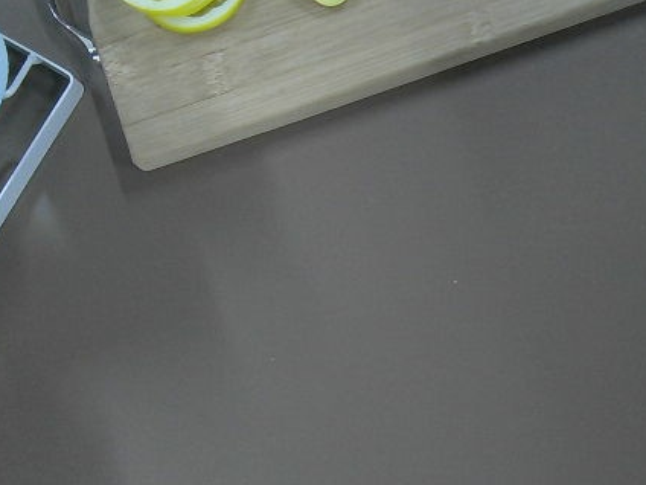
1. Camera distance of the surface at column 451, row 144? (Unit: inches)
14.6
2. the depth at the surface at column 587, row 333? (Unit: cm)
35.1
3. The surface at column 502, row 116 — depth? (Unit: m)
0.371
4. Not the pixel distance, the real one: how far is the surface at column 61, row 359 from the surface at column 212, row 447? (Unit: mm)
90
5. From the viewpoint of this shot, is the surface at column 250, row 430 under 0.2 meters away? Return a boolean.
false
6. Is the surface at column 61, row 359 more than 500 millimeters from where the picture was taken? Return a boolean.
false
